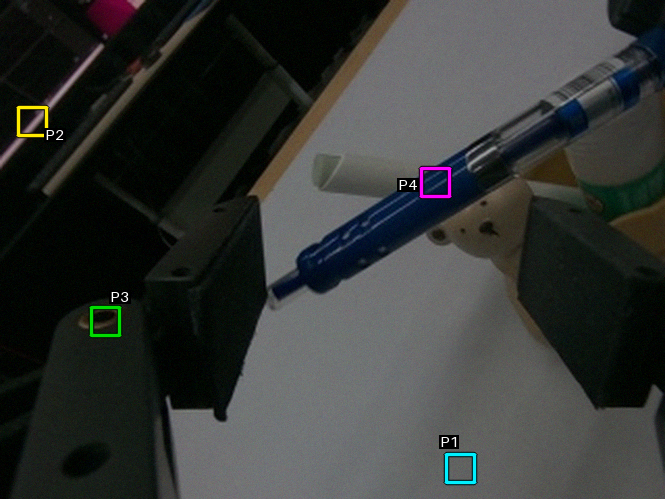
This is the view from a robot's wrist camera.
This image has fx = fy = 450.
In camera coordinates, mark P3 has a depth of 7.3 cm.
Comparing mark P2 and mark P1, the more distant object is mark P2.
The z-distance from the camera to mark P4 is 9.7 cm.
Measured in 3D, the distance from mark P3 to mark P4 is 6.8 cm.
